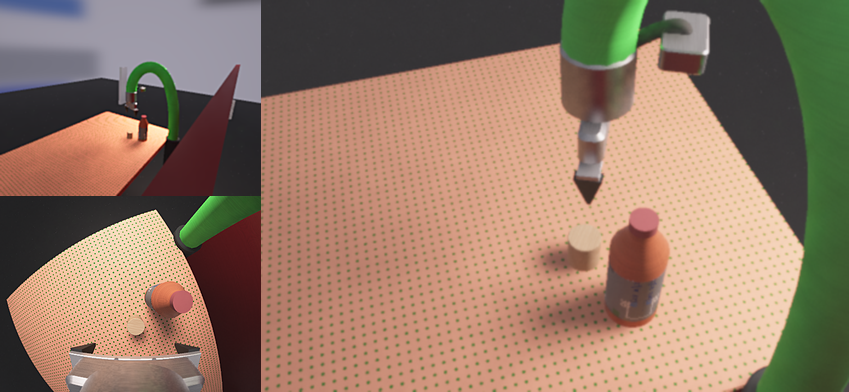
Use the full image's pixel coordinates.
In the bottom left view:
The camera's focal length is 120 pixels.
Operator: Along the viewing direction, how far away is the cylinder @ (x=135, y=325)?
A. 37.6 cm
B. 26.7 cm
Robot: B
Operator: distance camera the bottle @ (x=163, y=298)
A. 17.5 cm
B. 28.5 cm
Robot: A
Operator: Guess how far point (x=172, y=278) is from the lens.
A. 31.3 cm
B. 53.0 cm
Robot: A
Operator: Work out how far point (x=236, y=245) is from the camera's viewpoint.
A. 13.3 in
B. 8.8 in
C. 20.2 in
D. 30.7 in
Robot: A
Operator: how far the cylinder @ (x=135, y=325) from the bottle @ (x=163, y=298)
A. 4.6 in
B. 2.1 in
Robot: A
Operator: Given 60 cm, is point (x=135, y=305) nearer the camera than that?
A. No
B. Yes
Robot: B
